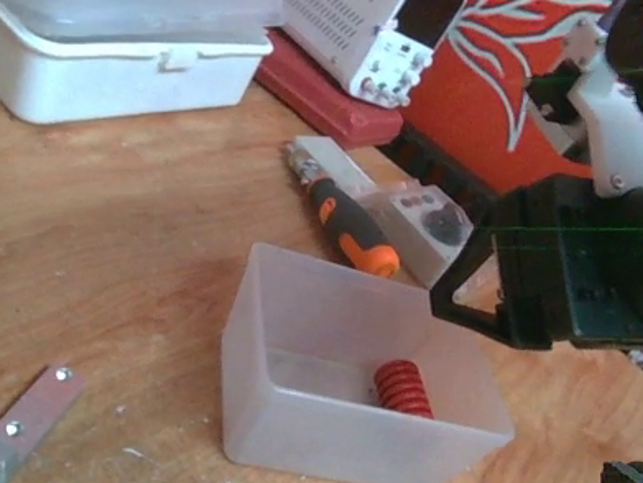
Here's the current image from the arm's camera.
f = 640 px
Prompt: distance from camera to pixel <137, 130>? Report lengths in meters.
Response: About 0.542 m.

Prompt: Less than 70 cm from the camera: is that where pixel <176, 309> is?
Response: Yes

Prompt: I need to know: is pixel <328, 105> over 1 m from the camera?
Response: No

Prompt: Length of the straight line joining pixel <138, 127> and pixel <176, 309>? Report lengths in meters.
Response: It comes to 0.213 m.

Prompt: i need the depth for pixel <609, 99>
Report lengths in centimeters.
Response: 27.2 cm from the camera.

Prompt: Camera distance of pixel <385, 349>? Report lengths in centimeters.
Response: The camera is 42.7 cm from pixel <385, 349>.

